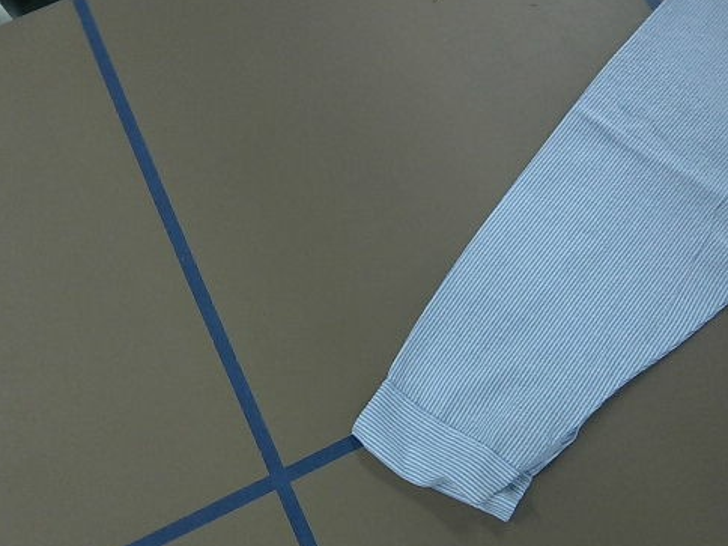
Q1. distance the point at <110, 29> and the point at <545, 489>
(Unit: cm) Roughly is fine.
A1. Best guess: 46 centimetres.

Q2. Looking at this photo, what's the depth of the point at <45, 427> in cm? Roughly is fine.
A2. Maybe 46 centimetres.

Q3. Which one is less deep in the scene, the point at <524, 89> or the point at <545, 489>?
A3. It's the point at <545, 489>.

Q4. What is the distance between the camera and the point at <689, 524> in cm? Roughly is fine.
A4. 43 centimetres or so.

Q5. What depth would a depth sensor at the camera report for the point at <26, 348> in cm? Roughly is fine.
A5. The depth is 48 centimetres.

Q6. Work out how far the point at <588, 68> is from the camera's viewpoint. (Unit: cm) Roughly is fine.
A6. Around 53 centimetres.

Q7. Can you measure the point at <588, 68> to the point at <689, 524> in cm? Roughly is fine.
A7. Best guess: 33 centimetres.

